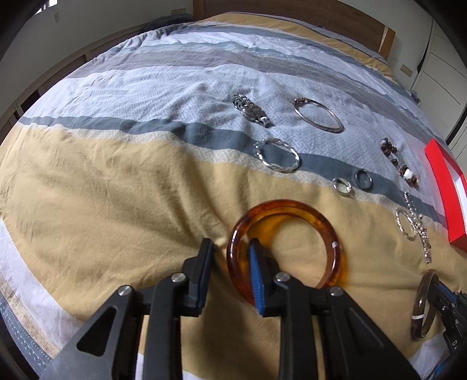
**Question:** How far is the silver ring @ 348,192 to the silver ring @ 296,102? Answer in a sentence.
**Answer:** The Euclidean distance from the silver ring @ 348,192 to the silver ring @ 296,102 measures 0.134 meters.

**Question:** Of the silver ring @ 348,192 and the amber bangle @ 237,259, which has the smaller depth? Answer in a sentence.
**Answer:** Looking at the silver ring @ 348,192 and the amber bangle @ 237,259, what sits nearer the lens is the amber bangle.

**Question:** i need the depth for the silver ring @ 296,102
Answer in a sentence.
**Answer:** The image puts the silver ring @ 296,102 at a depth of 0.196 meters.

